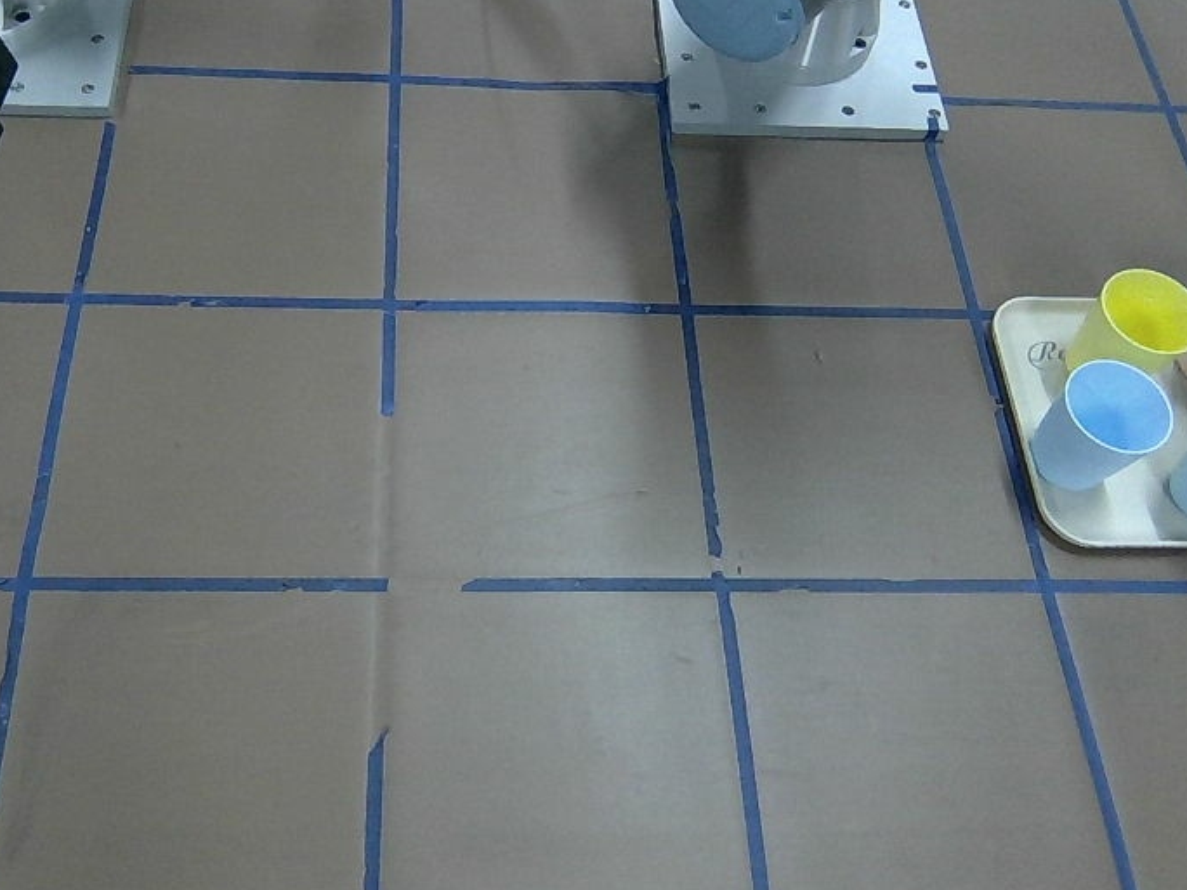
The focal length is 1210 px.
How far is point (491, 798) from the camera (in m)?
0.78
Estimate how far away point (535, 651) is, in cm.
83.1
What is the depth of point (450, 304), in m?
0.97
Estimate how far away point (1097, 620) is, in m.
0.86
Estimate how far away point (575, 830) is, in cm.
77.3
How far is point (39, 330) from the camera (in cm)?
94.3
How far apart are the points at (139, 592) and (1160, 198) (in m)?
0.92
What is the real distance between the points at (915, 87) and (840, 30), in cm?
9.4
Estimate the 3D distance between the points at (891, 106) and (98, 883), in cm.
89.6
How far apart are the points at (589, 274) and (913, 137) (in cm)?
33.9
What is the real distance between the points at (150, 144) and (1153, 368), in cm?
82.0
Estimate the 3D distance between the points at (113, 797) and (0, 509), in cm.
22.8
